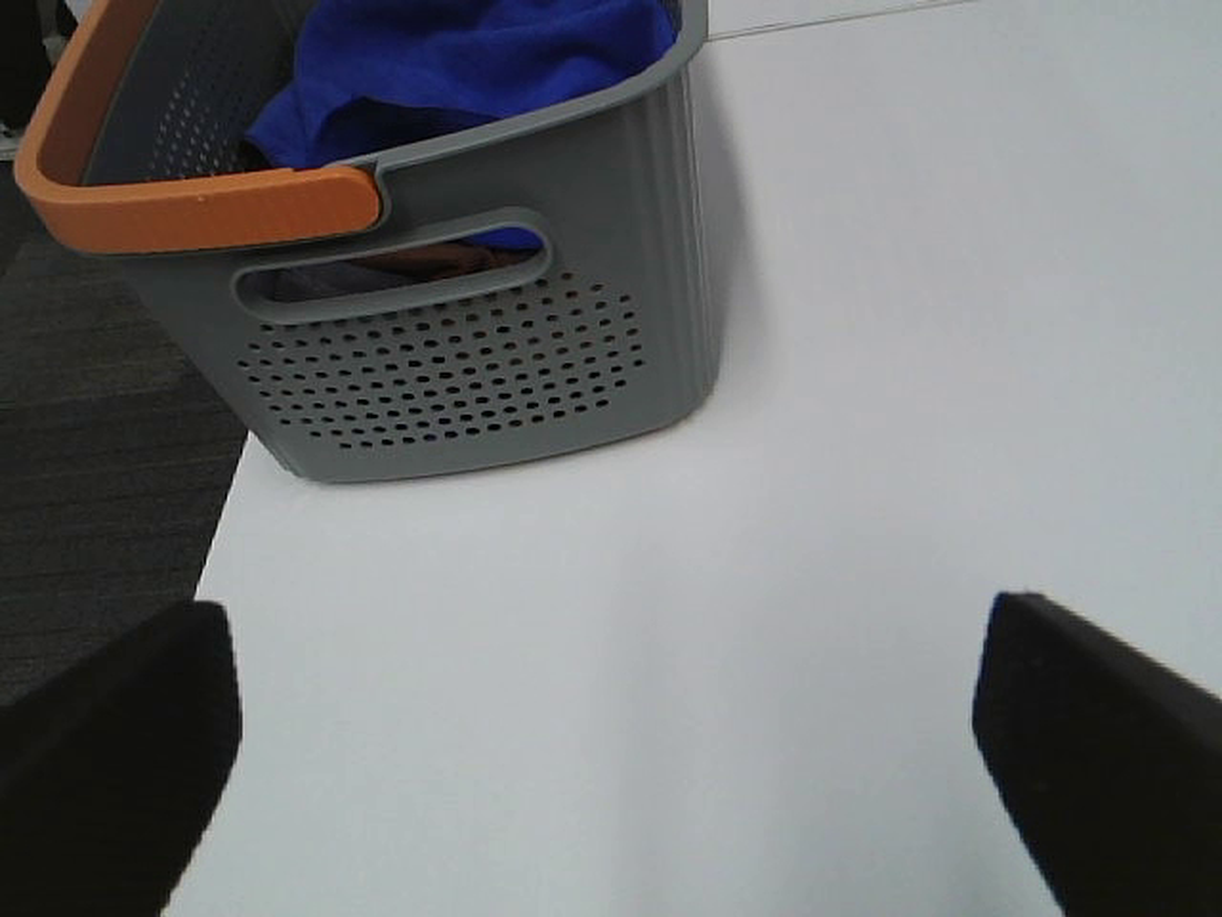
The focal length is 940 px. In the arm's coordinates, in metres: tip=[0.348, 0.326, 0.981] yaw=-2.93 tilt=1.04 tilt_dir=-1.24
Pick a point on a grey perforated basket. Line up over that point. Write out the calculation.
Grey perforated basket: at (499, 365)
Going straight down, the gripper lands: below the picture
Offset right in the picture: about -0.077 m
Offset up in the picture: about 0.217 m
Picture right, in the arm's axes = (cos(yaw), sin(yaw)) = (cos(-2.93), sin(-2.93)) = (-0.978, -0.210)
Picture up, in the arm's axes = (-sin(yaw), cos(yaw)) = (0.210, -0.978)
Move = offset right * picture right + offset up * picture up = -0.077 * (-0.978, -0.210) + 0.217 * (0.210, -0.978) = (0.121, -0.196) m
Target = tip + move = (0.348, 0.326) + (0.121, -0.196) = (0.469, 0.130) m
Distance to move = sqrt(0.121^2 + (-0.196)^2) = 0.230 m
Lined up before the move (within 0.02 m)? 0.230 >= 0.02, so no
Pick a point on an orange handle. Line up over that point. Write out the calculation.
Orange handle: at (182, 191)
Going straight down, the gripper lands: below the picture
Offset right in the picture: about -0.155 m
Offset up in the picture: about 0.204 m
Picture right, in the arm's axes = (cos(yaw), sin(yaw)) = (cos(-2.93), sin(-2.93)) = (-0.978, -0.210)
Picture up, in the arm's axes = (-sin(yaw), cos(yaw)) = (0.210, -0.978)
Move = offset right * picture right + offset up * picture up = -0.155 * (-0.978, -0.210) + 0.204 * (0.210, -0.978) = (0.194, -0.167) m
Target = tip + move = (0.348, 0.326) + (0.194, -0.167) = (0.542, 0.159) m
Distance to move = sqrt(0.194^2 + (-0.167)^2) = 0.256 m
Lined up before the move (within 0.02 m)? 0.256 >= 0.02, so no
